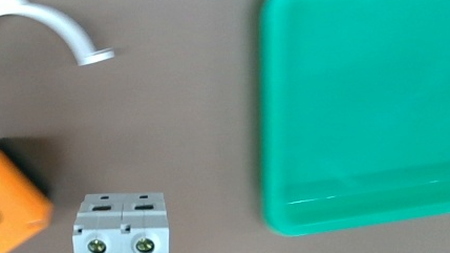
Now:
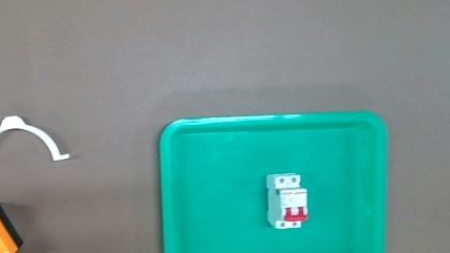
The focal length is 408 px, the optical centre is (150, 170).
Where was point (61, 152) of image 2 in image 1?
[91, 48]
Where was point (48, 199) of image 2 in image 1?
[81, 126]
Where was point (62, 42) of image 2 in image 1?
out of view
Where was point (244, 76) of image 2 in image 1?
out of view
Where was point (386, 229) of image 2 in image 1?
out of view
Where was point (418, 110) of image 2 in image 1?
out of view
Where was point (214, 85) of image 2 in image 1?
out of view
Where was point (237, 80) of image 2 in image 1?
out of view
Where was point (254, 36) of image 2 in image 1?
out of view
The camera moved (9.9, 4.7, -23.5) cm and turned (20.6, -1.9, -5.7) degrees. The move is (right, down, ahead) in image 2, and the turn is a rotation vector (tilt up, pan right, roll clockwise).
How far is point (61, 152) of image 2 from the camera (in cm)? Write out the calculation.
In image 1: (91, 48)
Lens distortion: small
With the camera's turn undone = (91, 48) rotated by (-20.6, 1.9, 5.7) degrees = (112, 194)
Shift in x = 112 − 61 = 51 px
Pixels from centre = 112 − 150 = -38 px
Depth = (focal length × move right − pixels from centre × move ahead) / shift = (408 × 9.9 − (-38) × (-23.5)) / 51 = (4039.2 − 893) / 51 = 3146.2 / 51 = 61.7 cm
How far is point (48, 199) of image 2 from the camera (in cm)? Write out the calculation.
In image 1: (81, 126)
Lens distortion: small
With the camera's turn undone = (81, 126) rotated by (-20.6, 1.9, 5.7) degrees = (91, 268)
Shift in y = 268 − 199 = 69 px
Pixels from centre = 268 − 170 = 98 px
Depth = (focal length × move down − pixels from centre × move ahead) / shift = (408 × 4.7 − 98 × (-23.5)) / 69 = (1917.6 − (-2303)) / 69 = 4220.6 / 69 = 61.2 cm
